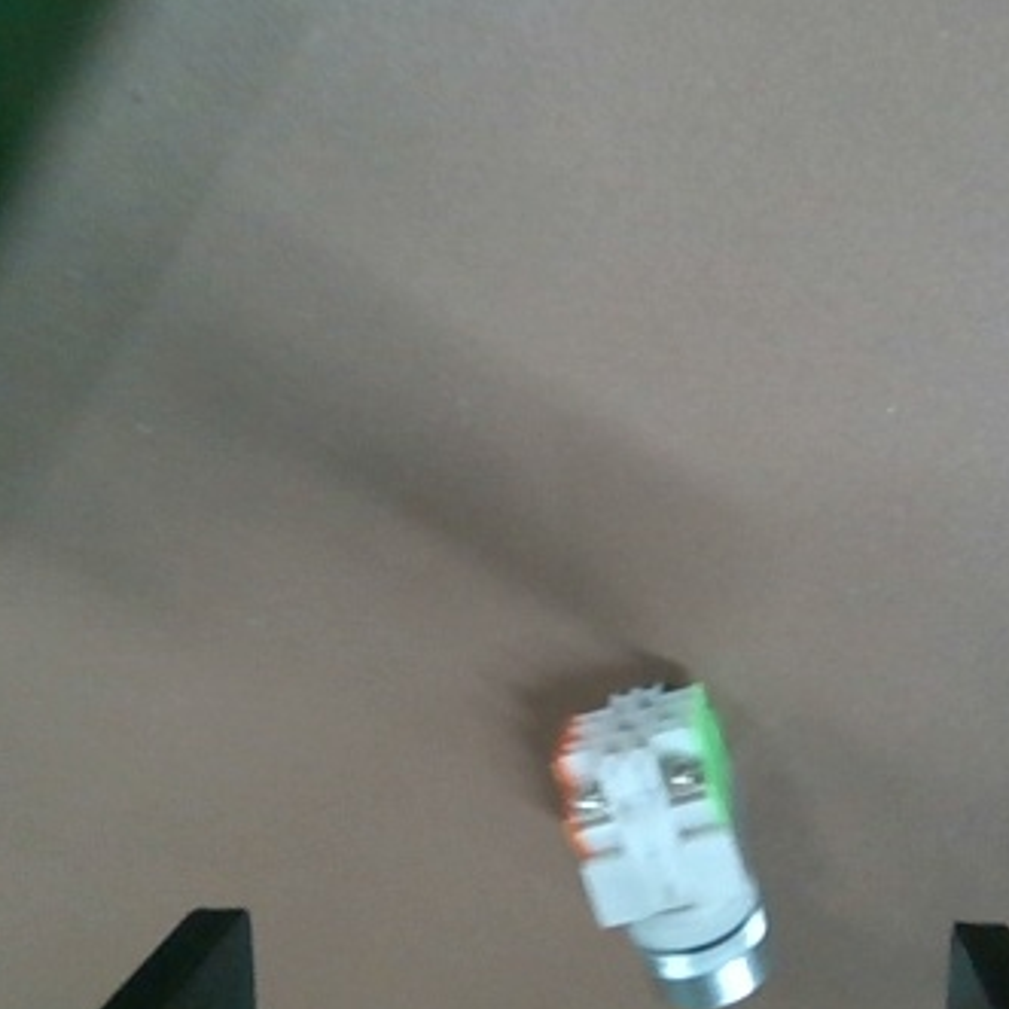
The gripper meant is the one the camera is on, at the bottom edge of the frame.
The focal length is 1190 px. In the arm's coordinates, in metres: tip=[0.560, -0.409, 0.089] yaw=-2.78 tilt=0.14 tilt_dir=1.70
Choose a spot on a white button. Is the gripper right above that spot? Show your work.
White button: pixel (663, 827)
Where the gripper would land: (631, 805)
Gap right in the image ~ 0.005 m
Gap up in the image ~ -0.005 m
Image right, in the arm's axes = (cos(yaw), sin(yaw)) = (cos(-2.78), sin(-2.78)) = (-0.935, -0.354)
Image up, in the arm's axes = (-sin(yaw), cos(yaw)) = (0.354, -0.935)
Move = gap right * image right + gap up * image up = 0.005 * (-0.935, -0.354) + (-0.005) * (0.354, -0.935) = (-0.006, 0.003) m
Goal = tip + move = (0.560, -0.409) + (-0.006, 0.003) = (0.554, -0.406) m
Length of the move = sqrt((-0.006)**2 + 0.003**2) = 0.007 m
Lined up (within 0.02 m)? 0.007 < 0.02, so yes
